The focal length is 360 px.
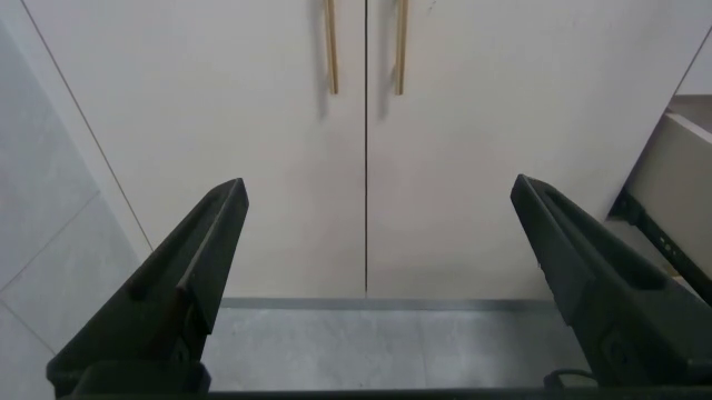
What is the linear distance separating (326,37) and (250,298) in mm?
623

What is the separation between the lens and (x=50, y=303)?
1.683 feet

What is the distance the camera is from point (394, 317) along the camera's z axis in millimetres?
832

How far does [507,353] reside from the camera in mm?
765

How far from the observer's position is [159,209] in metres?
0.616

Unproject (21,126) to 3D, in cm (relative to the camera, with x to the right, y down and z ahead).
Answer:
(-43.2, -10.3, 46.6)

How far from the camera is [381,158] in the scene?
1.782 feet

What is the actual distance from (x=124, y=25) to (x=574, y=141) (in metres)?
0.613

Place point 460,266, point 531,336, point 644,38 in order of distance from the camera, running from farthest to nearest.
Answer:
point 531,336, point 460,266, point 644,38

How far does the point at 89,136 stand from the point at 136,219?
0.162m

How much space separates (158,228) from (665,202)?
0.799 m

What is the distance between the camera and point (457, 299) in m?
0.752

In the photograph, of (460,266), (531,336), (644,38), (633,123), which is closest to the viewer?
(644,38)

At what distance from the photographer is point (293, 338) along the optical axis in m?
0.801

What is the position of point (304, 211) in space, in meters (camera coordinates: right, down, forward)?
(-0.086, 0.011, 0.610)

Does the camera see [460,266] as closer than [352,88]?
No

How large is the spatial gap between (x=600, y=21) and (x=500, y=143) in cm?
18.0

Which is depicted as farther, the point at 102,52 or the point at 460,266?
the point at 460,266

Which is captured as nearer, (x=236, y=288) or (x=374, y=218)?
(x=374, y=218)

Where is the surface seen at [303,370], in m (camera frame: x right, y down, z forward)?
(-0.108, 0.341, 0.747)

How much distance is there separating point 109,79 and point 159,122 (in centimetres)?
7.8

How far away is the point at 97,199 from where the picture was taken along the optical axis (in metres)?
0.589

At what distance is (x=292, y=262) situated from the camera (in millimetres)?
691
